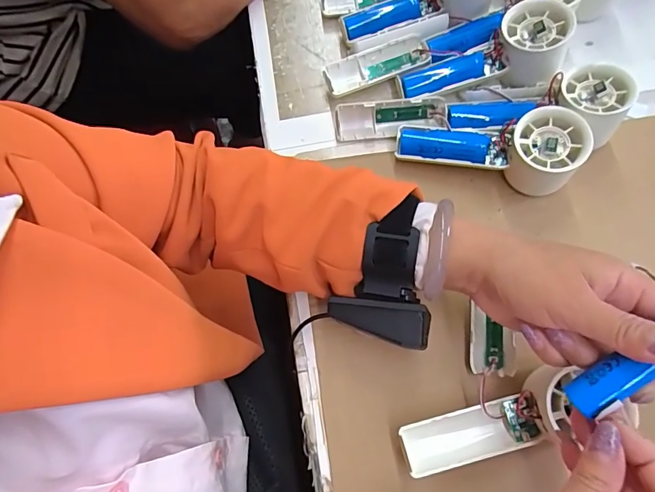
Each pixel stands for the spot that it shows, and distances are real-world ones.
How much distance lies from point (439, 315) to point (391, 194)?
0.118 m

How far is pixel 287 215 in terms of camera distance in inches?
11.45

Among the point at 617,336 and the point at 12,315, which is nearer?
the point at 12,315

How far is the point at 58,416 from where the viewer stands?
0.202m

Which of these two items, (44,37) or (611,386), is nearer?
(611,386)

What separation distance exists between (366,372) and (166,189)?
0.660 ft

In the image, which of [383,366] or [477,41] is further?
[477,41]

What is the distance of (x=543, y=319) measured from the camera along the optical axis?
0.241m

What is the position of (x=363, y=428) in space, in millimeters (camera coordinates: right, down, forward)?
(27, 137, 324)

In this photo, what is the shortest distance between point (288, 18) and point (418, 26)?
0.133 meters

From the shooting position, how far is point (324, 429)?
1.064ft

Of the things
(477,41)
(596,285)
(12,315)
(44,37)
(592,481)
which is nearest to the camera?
(12,315)

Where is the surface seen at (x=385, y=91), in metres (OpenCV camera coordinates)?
(0.056, -0.147, 0.409)

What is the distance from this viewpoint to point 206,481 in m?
0.266

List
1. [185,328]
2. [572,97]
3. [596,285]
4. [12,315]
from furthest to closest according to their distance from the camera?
1. [572,97]
2. [185,328]
3. [596,285]
4. [12,315]

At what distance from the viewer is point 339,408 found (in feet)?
1.081

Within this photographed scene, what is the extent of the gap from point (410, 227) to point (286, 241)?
84mm

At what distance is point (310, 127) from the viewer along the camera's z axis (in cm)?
40.1

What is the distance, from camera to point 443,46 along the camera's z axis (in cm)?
39.8

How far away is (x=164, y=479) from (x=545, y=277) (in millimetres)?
248

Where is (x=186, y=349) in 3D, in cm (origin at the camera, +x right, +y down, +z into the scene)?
(-8.6, 6.3, 26.7)

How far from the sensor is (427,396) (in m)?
0.329

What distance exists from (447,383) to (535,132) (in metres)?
0.212
